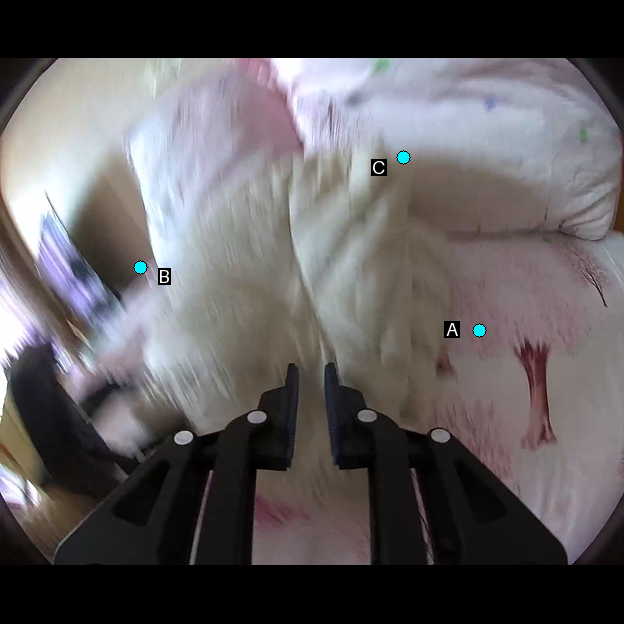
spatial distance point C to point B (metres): 0.875
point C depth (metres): 0.235
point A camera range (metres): 0.216
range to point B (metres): 0.714
